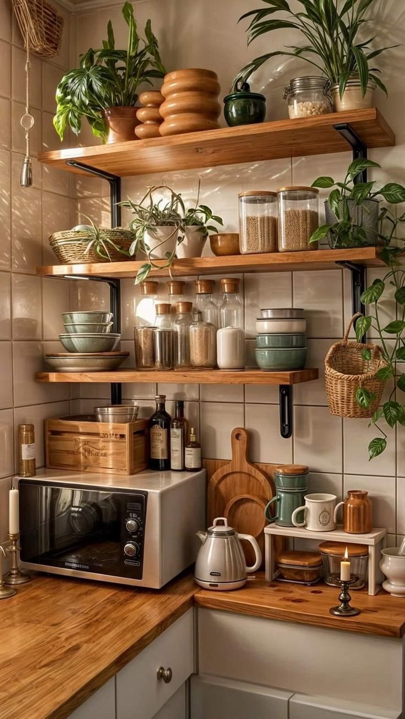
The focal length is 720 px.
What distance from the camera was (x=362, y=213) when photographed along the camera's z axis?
1870mm

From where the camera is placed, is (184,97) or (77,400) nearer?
(184,97)

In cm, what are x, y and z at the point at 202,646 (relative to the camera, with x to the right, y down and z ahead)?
(0, 78, 196)

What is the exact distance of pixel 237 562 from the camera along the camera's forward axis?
6.48 ft

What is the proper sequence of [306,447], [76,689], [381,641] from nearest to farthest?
[76,689] → [381,641] → [306,447]

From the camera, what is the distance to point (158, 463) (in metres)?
2.23

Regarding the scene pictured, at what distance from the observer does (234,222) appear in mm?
2230

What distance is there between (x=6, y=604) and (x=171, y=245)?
1071mm

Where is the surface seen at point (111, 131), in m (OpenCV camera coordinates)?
(-0.28, -0.69, 2.20)

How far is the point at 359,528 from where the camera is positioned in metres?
1.96

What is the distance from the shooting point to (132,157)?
7.09 feet

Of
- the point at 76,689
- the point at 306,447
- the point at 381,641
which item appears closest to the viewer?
the point at 76,689

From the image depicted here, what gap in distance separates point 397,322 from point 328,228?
309mm

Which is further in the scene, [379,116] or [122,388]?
[122,388]

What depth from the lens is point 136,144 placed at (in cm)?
206

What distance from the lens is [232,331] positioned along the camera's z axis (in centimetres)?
205

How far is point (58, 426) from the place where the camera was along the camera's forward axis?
228cm

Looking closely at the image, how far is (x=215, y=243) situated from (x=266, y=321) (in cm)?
28

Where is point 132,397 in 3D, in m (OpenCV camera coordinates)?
(-0.23, 0.13, 2.39)

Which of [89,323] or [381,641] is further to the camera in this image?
[89,323]

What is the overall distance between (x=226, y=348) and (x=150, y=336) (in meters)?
0.27

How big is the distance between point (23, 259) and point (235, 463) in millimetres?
900

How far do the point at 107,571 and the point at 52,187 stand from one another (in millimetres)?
1227
